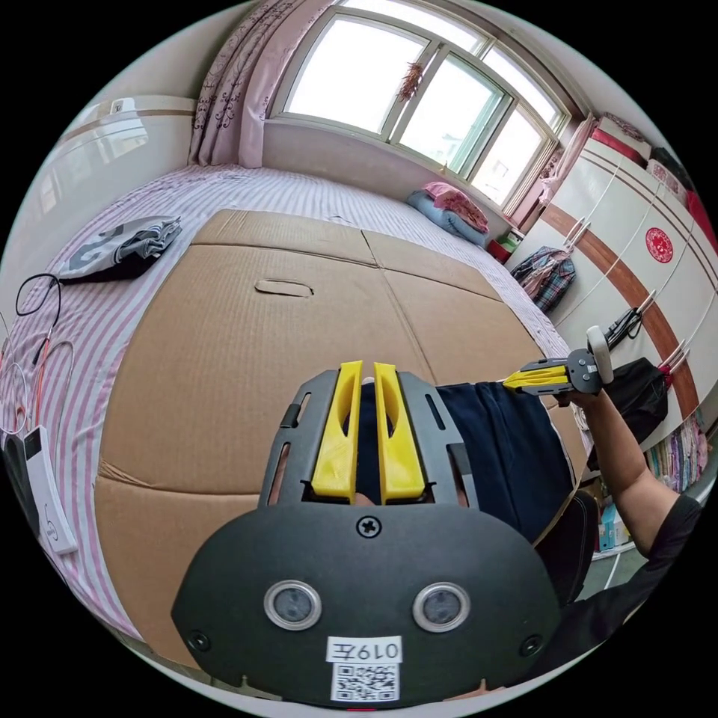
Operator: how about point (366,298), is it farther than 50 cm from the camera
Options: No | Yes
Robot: Yes
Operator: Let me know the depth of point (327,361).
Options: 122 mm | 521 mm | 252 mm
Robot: 521 mm
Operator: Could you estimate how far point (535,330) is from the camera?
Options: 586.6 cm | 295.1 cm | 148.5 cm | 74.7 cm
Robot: 148.5 cm
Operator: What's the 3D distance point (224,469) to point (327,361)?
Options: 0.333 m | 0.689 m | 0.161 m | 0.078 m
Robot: 0.333 m
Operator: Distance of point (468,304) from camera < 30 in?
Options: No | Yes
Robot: No
